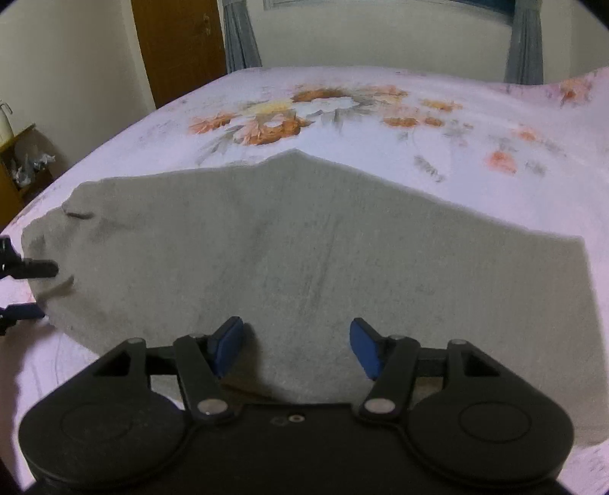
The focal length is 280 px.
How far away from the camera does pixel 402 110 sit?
1.479 feet

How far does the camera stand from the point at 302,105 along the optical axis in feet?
1.660

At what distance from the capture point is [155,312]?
0.184 meters

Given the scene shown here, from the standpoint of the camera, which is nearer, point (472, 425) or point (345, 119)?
point (472, 425)

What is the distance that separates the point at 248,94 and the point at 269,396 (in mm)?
742

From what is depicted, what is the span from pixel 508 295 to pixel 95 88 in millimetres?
2589

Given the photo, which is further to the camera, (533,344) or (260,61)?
(260,61)

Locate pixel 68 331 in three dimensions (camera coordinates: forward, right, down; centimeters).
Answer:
(17.5, -19.5, 6.0)

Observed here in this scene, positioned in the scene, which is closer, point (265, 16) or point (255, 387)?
point (255, 387)

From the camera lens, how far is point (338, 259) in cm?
20.2

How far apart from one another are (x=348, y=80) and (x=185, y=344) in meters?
0.824

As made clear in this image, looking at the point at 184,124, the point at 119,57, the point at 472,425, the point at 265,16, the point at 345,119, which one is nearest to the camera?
the point at 472,425

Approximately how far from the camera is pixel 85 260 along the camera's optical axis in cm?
23.0

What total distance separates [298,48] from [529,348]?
199.7 centimetres

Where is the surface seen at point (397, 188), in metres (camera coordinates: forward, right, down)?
(0.248, 0.091, -0.066)

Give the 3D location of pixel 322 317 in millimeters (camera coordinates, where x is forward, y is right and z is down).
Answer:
(173, 15, 36)

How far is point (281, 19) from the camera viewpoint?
4.509ft

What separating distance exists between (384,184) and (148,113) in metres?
2.720

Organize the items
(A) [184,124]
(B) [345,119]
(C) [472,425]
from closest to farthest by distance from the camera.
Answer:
1. (C) [472,425]
2. (B) [345,119]
3. (A) [184,124]

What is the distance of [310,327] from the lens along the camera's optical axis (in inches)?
6.65

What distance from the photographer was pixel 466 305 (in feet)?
0.535

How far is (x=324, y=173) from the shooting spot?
0.886 feet

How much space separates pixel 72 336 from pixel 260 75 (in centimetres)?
104.8
